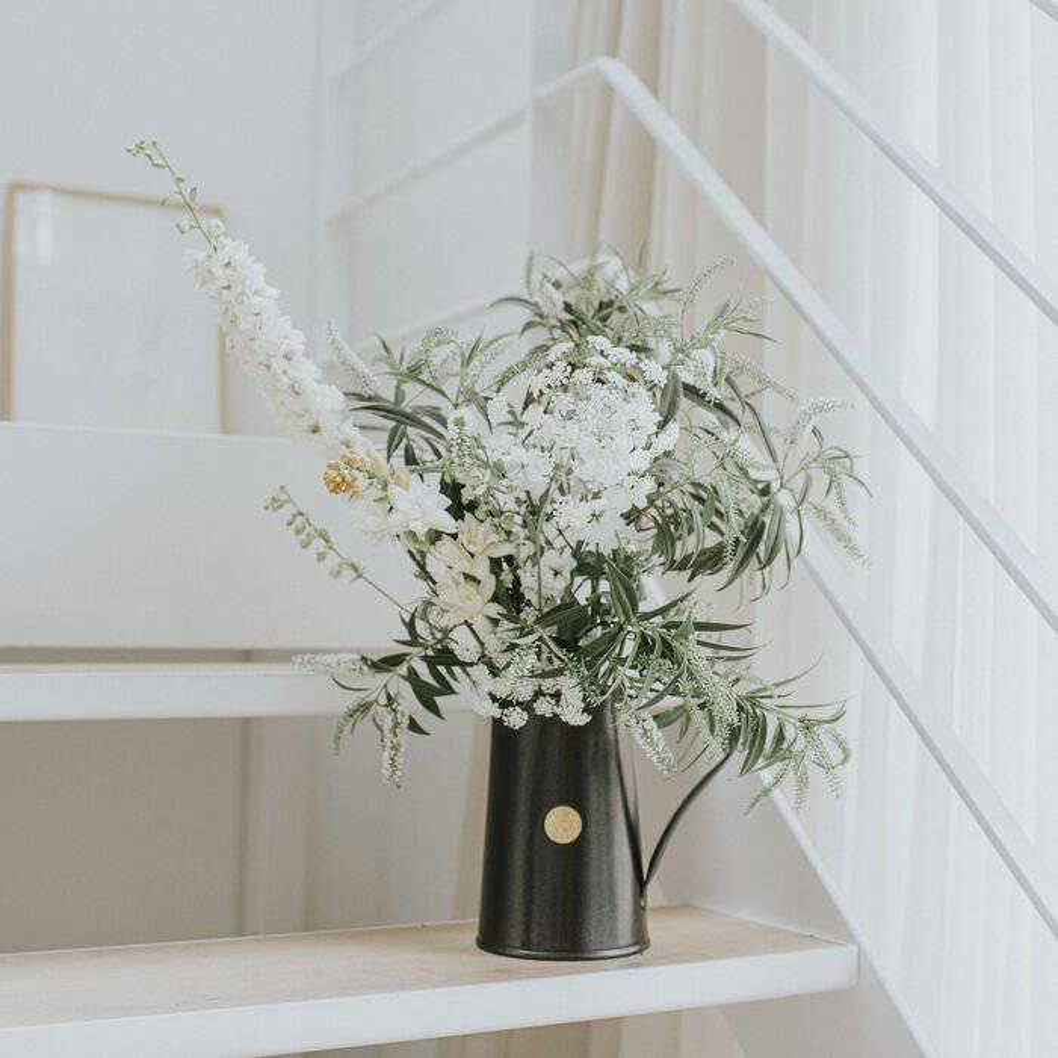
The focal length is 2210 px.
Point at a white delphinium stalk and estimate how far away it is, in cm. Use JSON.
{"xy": [269, 340], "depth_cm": 180.3}
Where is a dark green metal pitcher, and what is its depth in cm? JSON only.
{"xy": [566, 842], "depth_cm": 184.4}
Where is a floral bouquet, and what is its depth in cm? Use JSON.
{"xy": [559, 510], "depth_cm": 173.9}
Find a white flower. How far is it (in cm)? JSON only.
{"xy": [419, 508], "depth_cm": 178.6}
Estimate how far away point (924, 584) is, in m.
2.343
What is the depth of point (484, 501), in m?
1.790
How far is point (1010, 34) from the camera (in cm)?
226.0
